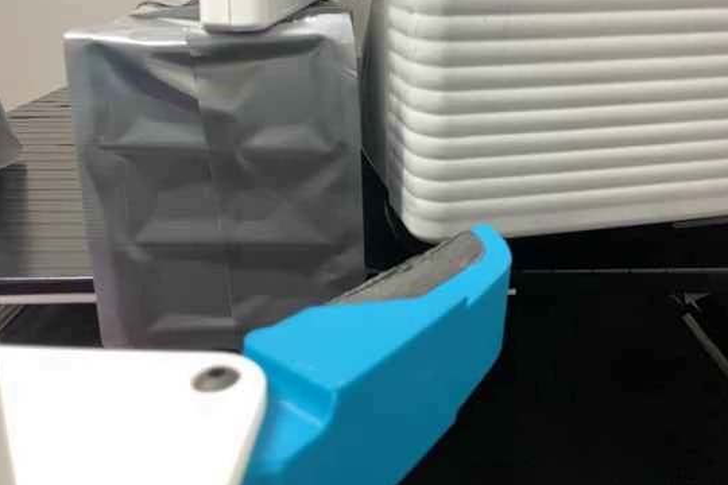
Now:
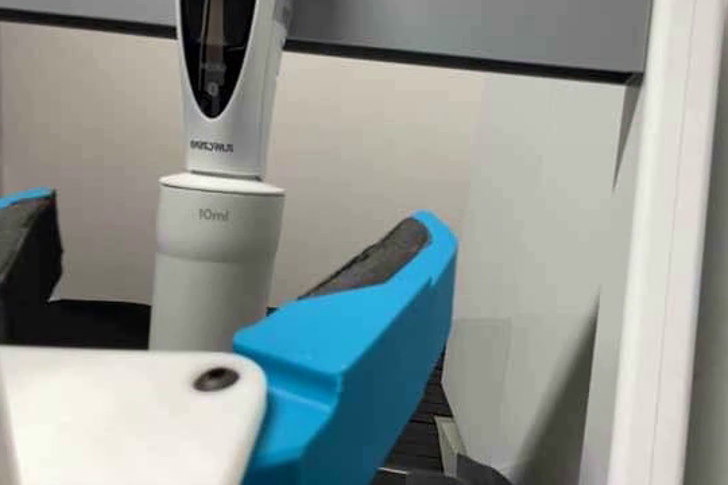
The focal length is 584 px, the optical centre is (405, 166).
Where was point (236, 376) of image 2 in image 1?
on the gripper
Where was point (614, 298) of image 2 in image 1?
out of view
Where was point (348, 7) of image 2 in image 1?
out of view
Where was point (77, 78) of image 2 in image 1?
out of view
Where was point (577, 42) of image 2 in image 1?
out of view
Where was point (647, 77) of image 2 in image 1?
out of view
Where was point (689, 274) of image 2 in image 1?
out of view
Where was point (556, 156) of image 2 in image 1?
out of view
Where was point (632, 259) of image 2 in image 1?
out of view
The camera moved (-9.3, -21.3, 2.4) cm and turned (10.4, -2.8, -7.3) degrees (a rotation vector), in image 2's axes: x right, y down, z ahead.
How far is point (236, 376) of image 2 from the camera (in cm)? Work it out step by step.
Same point in image 1: it moves with the camera, so can't triangulate
Depth: about 6.6 cm
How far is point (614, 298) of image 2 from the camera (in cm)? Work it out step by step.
Same point in image 1: out of view, so can't triangulate
Depth: about 18.2 cm
